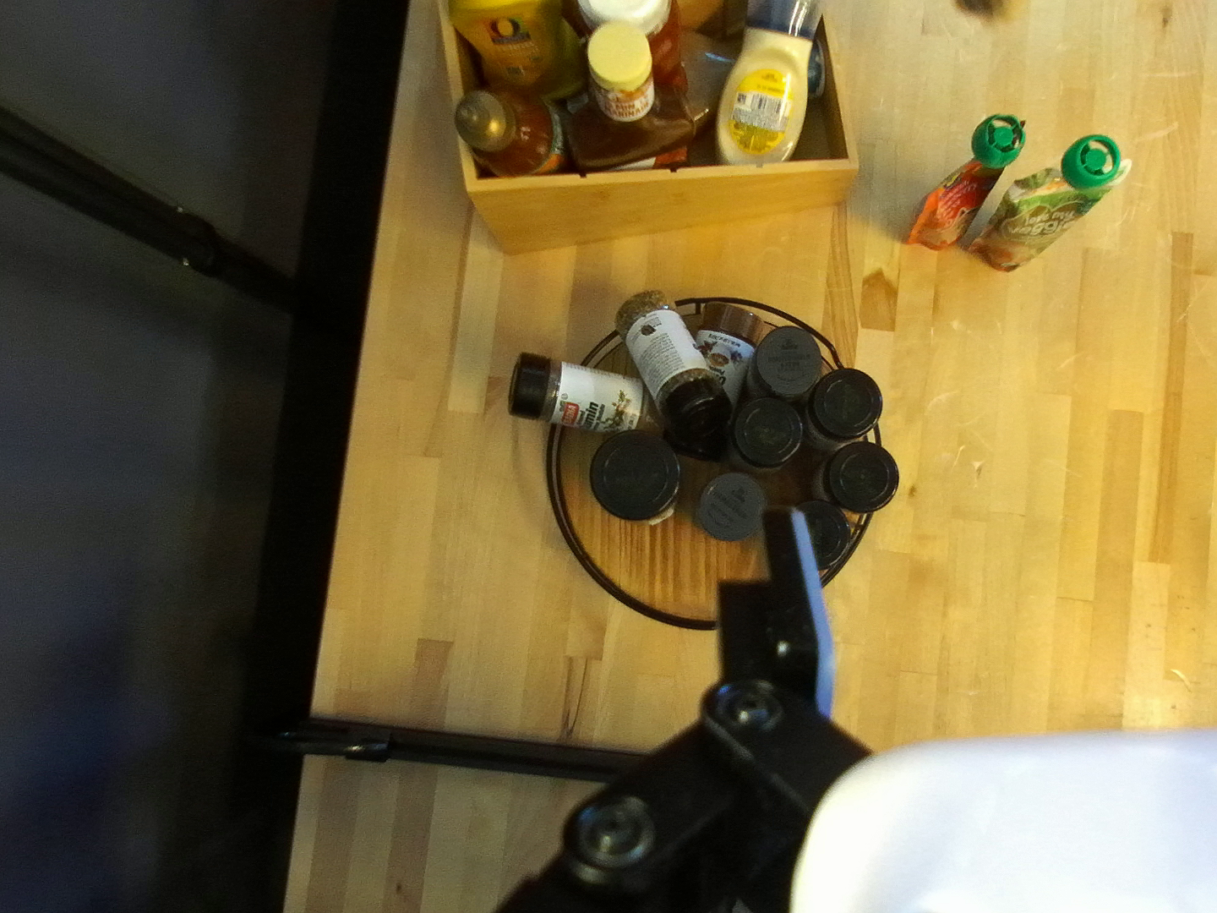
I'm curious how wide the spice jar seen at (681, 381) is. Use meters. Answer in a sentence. Side to side, the width of the spice jar seen at (681, 381) is about 0.042 meters.
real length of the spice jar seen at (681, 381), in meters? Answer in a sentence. A ruler laid along the spice jar seen at (681, 381) would read about 0.131 meters.
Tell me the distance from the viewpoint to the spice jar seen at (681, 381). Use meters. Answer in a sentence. As far as I can tell, the spice jar seen at (681, 381) is 0.571 meters from the camera.
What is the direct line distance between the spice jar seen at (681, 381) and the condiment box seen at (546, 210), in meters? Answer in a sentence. The straight-line distance between the spice jar seen at (681, 381) and the condiment box seen at (546, 210) is 0.166 meters.
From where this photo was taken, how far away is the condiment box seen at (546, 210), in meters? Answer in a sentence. The z-distance from the camera to the condiment box seen at (546, 210) is 0.623 meters.
